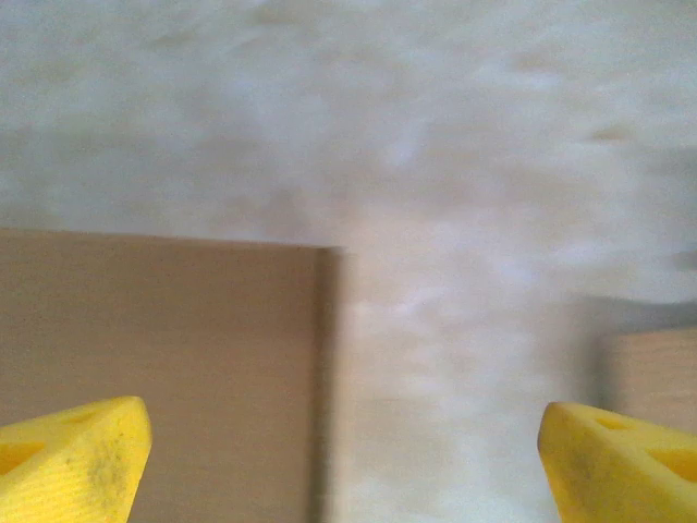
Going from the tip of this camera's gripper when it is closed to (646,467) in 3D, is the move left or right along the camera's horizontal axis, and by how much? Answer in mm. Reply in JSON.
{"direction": "right", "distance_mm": 45}

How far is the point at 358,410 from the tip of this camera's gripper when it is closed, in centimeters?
8.9

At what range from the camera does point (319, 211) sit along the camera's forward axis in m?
0.183

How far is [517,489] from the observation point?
0.591 ft

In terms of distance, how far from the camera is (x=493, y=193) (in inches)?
7.39

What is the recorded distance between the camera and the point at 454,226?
0.186 metres

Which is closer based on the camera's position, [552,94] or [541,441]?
[541,441]

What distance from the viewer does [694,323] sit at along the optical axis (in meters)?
0.189

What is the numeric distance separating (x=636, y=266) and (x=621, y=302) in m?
0.018

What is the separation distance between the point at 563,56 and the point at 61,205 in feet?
0.755

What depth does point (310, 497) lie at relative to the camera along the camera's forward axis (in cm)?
17.5

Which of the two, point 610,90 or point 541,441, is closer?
point 541,441

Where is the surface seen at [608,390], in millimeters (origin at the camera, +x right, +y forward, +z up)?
(116, 185, -55)

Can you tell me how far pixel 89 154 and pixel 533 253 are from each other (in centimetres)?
19.5

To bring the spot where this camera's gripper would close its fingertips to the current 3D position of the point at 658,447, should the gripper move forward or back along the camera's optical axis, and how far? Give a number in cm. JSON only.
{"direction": "back", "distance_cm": 2.3}

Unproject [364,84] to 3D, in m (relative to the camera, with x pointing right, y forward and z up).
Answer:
(0.010, 0.188, 0.079)

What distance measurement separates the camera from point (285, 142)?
7.25 inches

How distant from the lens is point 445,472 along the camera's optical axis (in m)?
0.179

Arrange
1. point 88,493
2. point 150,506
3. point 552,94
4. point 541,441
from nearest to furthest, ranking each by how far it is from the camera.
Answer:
point 88,493
point 541,441
point 150,506
point 552,94

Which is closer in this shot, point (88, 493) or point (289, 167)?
point (88, 493)

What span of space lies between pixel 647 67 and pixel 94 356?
27.5cm

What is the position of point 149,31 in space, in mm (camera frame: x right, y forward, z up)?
(-83, 184, 102)

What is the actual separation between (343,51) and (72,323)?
0.535ft

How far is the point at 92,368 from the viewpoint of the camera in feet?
0.571

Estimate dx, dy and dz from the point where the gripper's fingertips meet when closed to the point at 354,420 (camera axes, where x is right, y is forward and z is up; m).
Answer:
(0.005, 0.085, -0.030)

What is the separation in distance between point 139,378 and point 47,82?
0.432 feet

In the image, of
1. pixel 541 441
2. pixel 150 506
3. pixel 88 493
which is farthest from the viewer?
pixel 150 506
